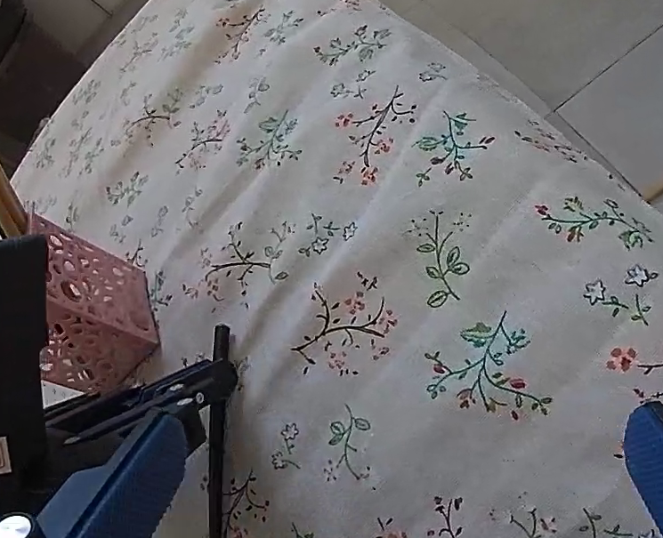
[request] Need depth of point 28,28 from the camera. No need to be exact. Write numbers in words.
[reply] Ninety-one centimetres
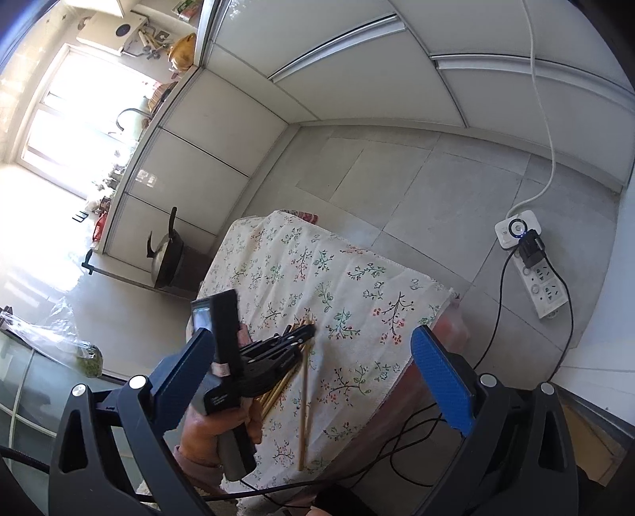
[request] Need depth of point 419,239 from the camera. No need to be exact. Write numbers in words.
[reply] Fifty-six centimetres
